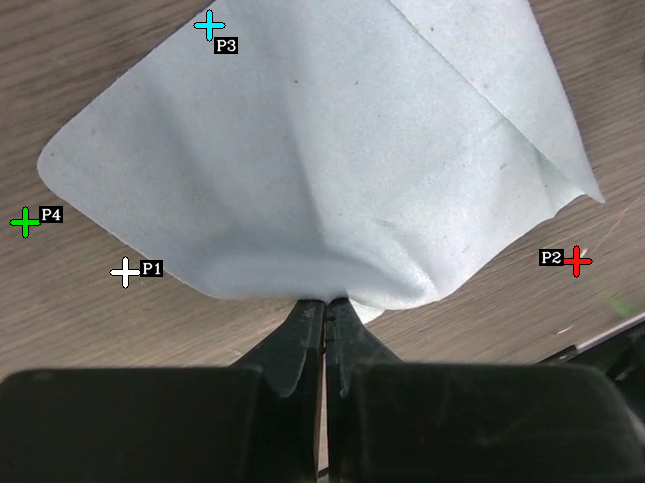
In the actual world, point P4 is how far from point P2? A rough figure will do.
The distance separating point P4 and point P2 is roughly 22 cm.
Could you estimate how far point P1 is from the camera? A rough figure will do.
In this image, the depth of point P1 is roughly 12 cm.
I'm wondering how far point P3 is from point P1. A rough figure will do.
A string stretched from point P1 to point P3 would measure 7 cm.
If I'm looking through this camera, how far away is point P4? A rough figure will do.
By my estimate, point P4 is 10 cm from the camera.
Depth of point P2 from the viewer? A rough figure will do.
In this image, the depth of point P2 is roughly 21 cm.
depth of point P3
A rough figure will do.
The estimated depth of point P3 from the camera is 9 cm.
